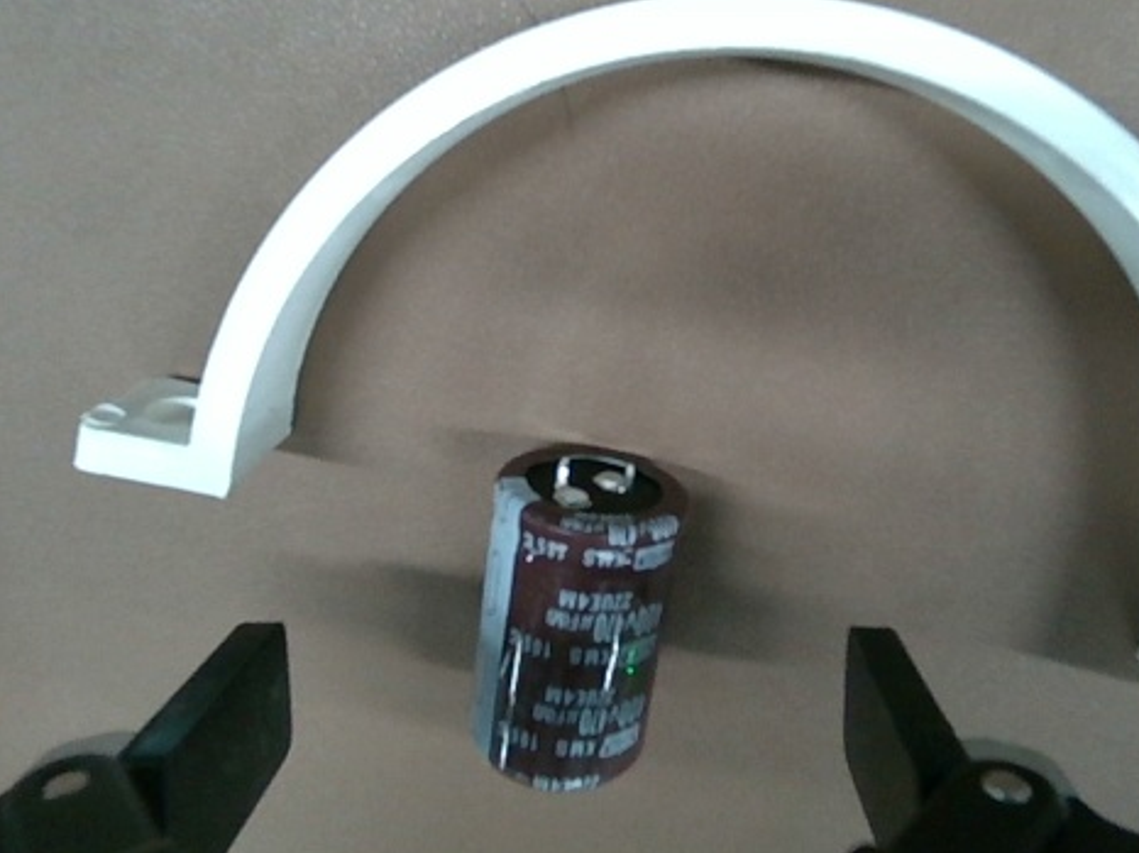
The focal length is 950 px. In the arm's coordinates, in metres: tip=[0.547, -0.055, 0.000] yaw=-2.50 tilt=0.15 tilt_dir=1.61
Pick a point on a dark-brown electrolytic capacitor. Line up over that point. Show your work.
Dark-brown electrolytic capacitor: pixel (575, 617)
Going straight down, the gripper lands at: (566, 679)
Error right in the picture ≈ 0.005 m
Error up in the picture ≈ 0.024 m
Picture right, in the arm's axes = (cos(yaw), sin(yaw)) = (cos(-2.50), sin(-2.50)) = (-0.801, -0.598)
Picture up, in the arm's axes = (-sin(yaw), cos(yaw)) = (0.598, -0.801)
Move = error right × picture right + error up × picture up = 0.005 × (-0.801, -0.598) + 0.024 × (0.598, -0.801) = (0.010, -0.022) m
Goal = tip + move = (0.547, -0.055) + (0.010, -0.022) = (0.557, -0.077) m
Length of the move = √(0.010² + (-0.022)²) = 0.024 m
Lined up before the move (within 0.02 m)? 0.024 ≥ 0.02, so no
